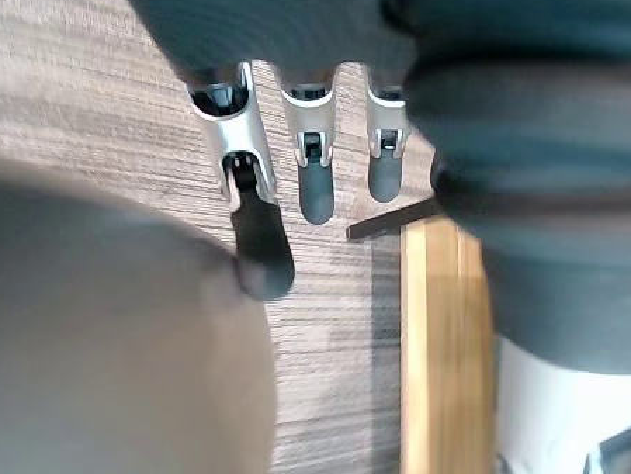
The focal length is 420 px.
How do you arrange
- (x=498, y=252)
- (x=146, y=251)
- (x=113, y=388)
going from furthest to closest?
1. (x=146, y=251)
2. (x=113, y=388)
3. (x=498, y=252)

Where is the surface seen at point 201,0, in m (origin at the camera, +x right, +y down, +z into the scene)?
(-0.018, -0.037, 0.072)

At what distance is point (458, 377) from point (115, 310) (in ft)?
1.62

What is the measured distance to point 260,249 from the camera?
129mm

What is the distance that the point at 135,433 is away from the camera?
88mm

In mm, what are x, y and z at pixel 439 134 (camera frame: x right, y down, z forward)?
(17, -13, 56)

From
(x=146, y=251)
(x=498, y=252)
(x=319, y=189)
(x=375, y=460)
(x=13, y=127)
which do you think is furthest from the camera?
(x=375, y=460)

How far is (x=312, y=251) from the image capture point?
559mm

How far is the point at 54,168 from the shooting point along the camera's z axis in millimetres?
443

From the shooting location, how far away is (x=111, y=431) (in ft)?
0.28

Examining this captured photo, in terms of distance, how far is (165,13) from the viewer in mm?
77

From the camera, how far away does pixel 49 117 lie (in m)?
0.45

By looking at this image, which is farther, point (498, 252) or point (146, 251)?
point (146, 251)

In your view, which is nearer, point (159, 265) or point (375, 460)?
point (159, 265)

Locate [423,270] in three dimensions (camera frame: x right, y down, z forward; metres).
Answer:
(0.135, 0.042, 0.515)

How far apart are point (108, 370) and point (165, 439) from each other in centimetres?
2.1

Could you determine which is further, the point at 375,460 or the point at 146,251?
the point at 375,460

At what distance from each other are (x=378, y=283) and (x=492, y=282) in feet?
1.79

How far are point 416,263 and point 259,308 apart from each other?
0.40 m

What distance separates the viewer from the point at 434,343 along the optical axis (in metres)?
0.50

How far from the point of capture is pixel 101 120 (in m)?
0.47

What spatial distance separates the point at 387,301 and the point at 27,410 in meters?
0.56

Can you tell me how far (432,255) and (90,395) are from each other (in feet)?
1.56
